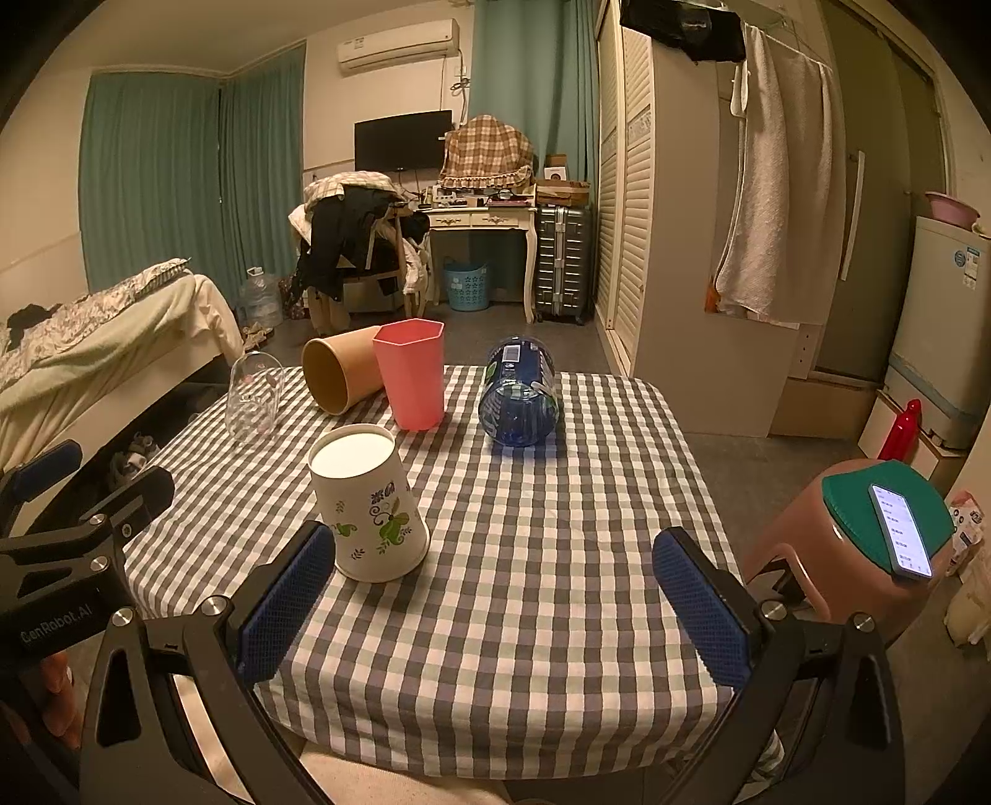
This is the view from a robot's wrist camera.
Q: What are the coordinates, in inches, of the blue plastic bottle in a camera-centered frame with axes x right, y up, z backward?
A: (0.7, 0.7, -12.1)
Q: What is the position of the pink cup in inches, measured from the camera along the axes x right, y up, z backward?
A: (-2.9, 1.5, -12.8)
